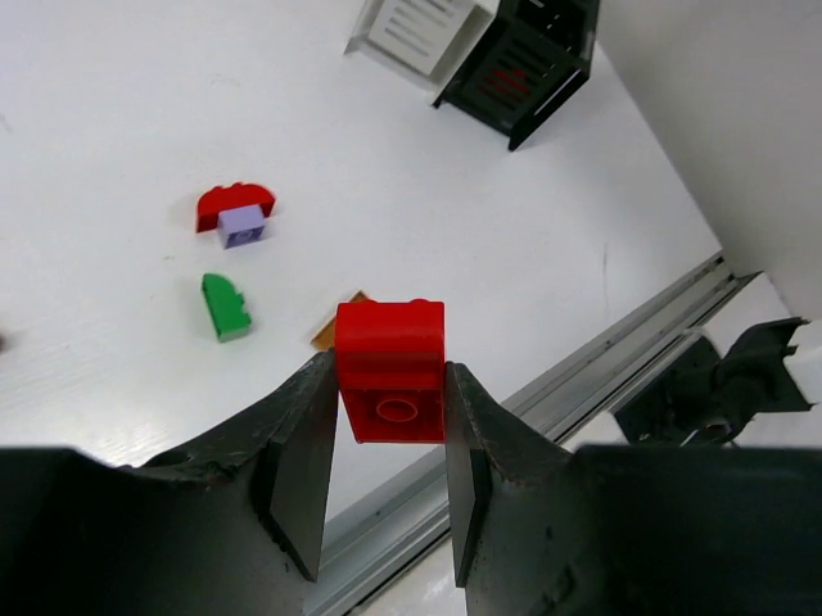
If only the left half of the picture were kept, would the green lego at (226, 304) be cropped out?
no
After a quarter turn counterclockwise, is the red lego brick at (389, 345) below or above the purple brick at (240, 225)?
above
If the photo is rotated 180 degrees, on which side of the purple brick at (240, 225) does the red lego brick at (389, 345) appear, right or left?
left
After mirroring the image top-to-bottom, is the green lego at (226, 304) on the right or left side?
left
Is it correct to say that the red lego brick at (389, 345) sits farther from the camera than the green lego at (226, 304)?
no
